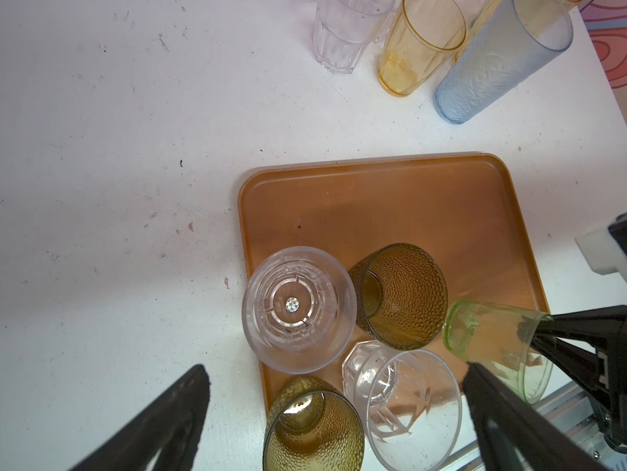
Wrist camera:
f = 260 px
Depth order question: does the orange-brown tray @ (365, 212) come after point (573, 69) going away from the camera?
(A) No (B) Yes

(A) No

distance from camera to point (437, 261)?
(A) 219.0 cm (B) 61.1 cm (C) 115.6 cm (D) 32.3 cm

(D) 32.3 cm

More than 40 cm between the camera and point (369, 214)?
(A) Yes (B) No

(B) No

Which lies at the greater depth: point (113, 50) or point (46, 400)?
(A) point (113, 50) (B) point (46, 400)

(A) point (113, 50)

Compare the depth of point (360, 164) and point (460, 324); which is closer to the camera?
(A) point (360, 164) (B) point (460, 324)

(B) point (460, 324)

